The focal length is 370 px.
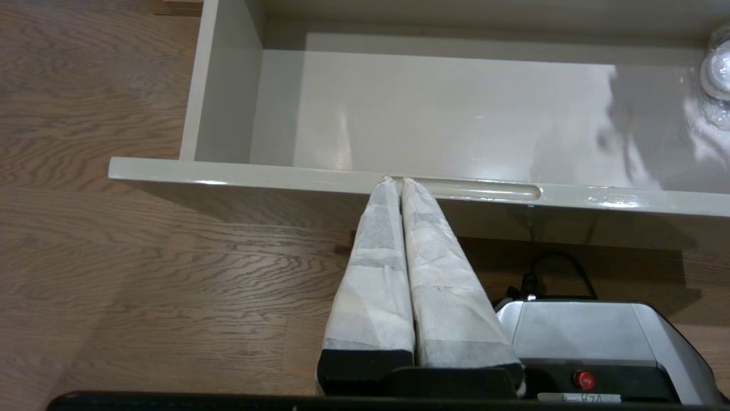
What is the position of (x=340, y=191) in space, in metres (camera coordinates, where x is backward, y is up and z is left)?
(-0.303, 0.015, 0.021)

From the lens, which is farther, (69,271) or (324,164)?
(69,271)

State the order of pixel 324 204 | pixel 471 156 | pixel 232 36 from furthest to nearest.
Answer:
pixel 471 156, pixel 232 36, pixel 324 204

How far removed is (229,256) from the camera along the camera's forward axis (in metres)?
0.89

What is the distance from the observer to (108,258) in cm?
89.5

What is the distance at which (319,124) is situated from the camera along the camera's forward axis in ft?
1.75

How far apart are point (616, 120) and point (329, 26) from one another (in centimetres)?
43.5

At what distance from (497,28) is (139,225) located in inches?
34.93

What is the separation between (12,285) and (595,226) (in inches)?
47.84

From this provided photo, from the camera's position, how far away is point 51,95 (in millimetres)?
983

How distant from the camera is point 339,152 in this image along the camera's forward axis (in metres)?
0.53

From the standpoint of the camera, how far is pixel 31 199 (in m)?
0.93

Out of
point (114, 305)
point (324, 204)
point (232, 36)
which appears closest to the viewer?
point (324, 204)

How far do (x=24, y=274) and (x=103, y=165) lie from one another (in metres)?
0.32

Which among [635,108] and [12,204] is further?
[12,204]

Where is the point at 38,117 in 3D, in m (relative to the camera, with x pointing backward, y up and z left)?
(-0.972, 0.243, 0.867)

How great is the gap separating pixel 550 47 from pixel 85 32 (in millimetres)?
1177

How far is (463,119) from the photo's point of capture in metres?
0.53

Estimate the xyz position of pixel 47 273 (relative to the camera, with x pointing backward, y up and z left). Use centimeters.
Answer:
(-89.3, -15.6, 77.6)

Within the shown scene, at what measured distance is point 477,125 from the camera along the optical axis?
52.8cm

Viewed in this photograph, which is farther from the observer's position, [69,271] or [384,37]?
[69,271]

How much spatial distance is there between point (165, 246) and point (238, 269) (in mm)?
191

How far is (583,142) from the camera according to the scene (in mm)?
520
